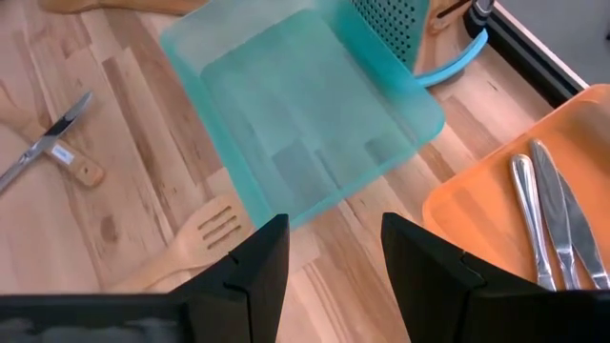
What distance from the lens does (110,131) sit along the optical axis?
382 millimetres

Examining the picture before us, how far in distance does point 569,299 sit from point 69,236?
44.1 centimetres

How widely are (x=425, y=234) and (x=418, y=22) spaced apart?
23.0 cm

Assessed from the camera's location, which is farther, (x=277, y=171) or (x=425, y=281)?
(x=277, y=171)

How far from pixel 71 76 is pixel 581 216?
0.612 meters

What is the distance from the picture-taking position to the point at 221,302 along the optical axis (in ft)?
0.146

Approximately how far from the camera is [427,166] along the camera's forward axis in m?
0.317

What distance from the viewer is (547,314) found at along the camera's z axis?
0.042 m

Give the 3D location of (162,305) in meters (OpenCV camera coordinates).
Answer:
(-0.017, 0.015, 0.034)

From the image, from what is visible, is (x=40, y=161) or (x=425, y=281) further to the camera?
(x=40, y=161)

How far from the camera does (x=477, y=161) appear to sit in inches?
12.24

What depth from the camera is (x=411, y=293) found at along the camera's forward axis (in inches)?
3.23

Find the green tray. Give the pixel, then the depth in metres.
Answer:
[296,125], 0.350 metres

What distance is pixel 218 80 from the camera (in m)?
0.382

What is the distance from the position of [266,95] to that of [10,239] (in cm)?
34.3

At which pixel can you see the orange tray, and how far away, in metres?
(477, 204), 0.298 metres

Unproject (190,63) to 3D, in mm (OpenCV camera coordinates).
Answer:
(-149, -134, 377)

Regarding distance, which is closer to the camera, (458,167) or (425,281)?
(425,281)

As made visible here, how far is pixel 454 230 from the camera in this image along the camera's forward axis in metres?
0.295
